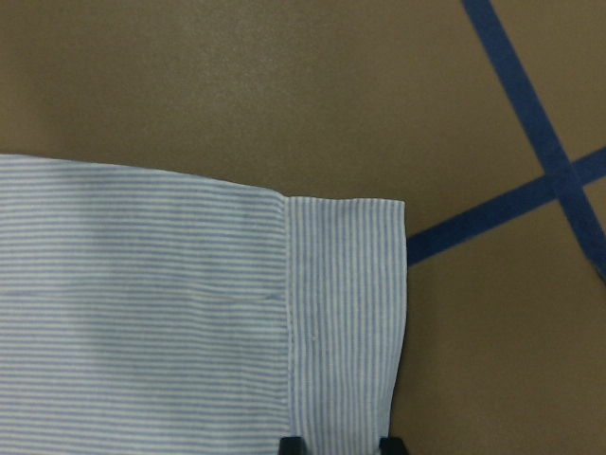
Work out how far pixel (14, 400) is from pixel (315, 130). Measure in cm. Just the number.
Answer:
15.4
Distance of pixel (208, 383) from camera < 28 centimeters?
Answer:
yes
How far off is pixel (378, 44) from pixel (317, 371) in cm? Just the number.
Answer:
12.6
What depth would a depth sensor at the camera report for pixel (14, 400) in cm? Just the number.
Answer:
16.5
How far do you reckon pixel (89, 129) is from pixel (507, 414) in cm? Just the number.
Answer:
19.4
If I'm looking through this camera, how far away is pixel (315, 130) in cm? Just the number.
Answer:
17.0
